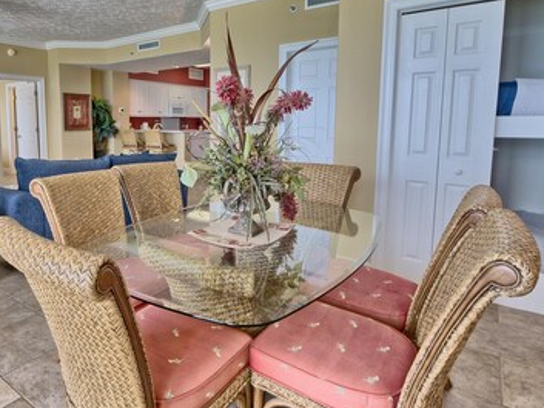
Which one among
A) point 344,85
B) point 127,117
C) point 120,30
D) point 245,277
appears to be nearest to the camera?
point 245,277

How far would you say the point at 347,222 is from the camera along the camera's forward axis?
228 centimetres

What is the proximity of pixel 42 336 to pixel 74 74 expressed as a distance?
604cm

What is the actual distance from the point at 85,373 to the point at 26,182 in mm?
2458

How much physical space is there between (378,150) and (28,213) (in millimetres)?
2708

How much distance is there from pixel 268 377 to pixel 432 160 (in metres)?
2.10

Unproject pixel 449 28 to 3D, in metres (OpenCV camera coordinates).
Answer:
(1.11, -1.18, 2.67)

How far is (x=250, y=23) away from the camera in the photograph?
4334 millimetres

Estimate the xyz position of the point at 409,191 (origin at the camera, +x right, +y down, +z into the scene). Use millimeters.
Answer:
(922, -115, 2986)

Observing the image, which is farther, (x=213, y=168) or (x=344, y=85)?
(x=344, y=85)

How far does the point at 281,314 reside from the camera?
1.21 meters

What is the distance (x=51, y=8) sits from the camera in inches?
164

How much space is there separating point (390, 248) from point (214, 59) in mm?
2998

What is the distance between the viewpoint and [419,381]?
1.11m

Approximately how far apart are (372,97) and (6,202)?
292 cm

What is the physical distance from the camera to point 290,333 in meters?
1.39

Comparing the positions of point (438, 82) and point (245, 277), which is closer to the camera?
point (245, 277)

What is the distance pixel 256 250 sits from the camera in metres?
1.72

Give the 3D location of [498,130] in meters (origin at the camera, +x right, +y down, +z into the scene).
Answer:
(1.40, -0.51, 2.78)

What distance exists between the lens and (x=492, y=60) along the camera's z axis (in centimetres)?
263

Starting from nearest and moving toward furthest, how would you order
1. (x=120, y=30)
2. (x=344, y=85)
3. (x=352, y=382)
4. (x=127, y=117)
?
(x=352, y=382), (x=344, y=85), (x=120, y=30), (x=127, y=117)

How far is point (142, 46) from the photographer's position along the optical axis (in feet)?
19.3

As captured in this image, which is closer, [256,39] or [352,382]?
[352,382]
